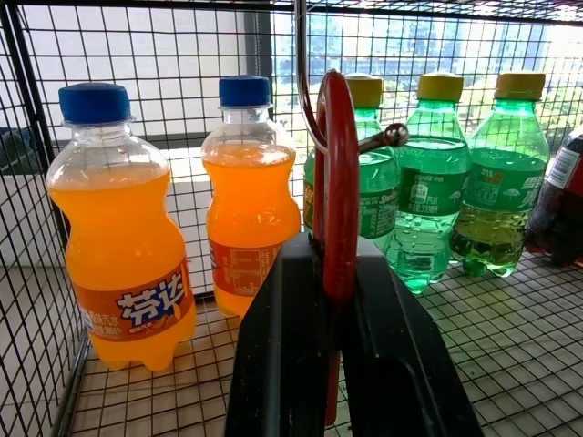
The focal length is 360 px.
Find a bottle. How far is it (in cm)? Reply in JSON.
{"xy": [107, 179], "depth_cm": 17.4}
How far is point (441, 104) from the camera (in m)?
0.254
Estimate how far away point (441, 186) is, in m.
0.252
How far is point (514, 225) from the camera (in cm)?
28.5
